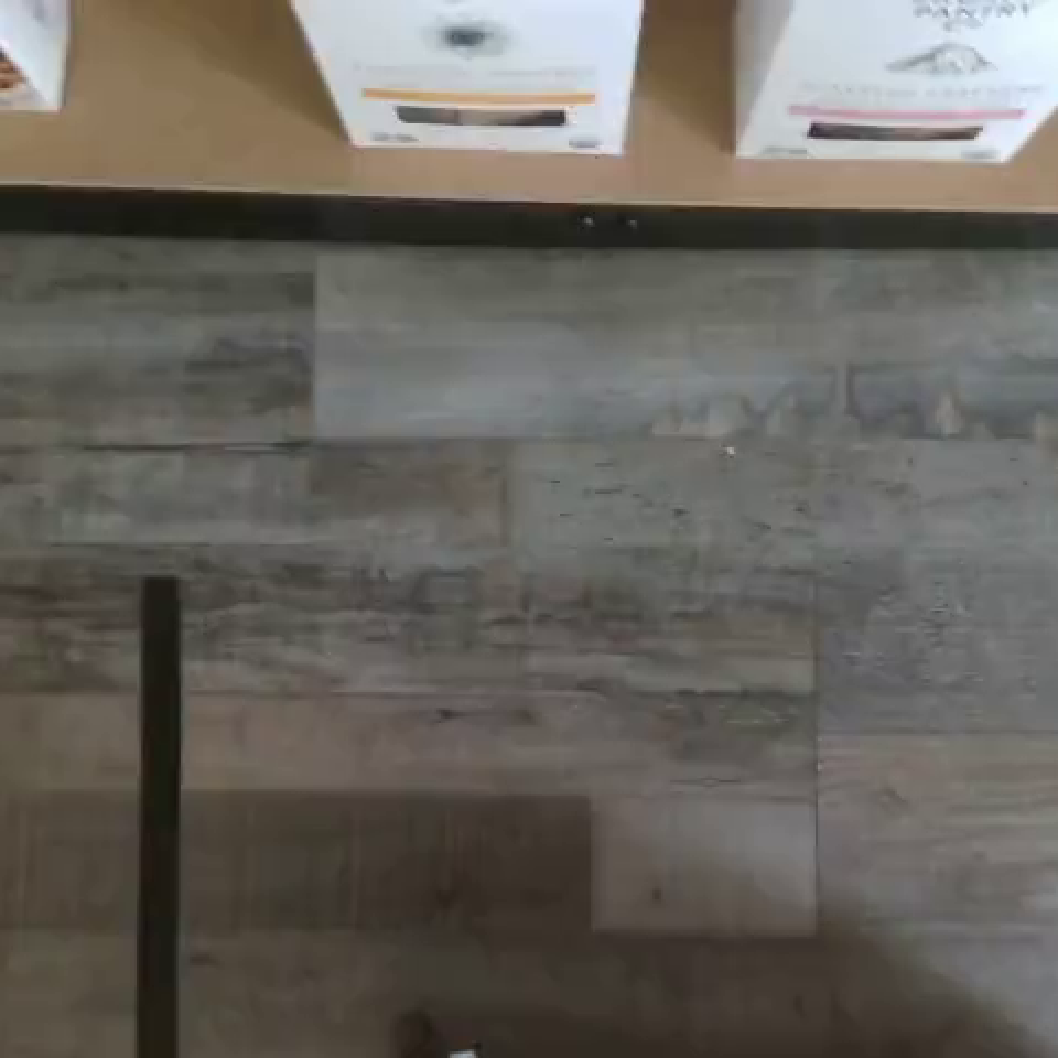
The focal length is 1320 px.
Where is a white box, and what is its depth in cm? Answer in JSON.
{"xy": [477, 76], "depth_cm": 50.9}
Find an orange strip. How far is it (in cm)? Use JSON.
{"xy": [373, 93], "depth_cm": 52.8}
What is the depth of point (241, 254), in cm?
66.0
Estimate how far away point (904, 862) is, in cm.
63.6
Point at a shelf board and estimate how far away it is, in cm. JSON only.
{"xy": [197, 93], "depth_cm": 59.5}
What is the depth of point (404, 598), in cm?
64.9
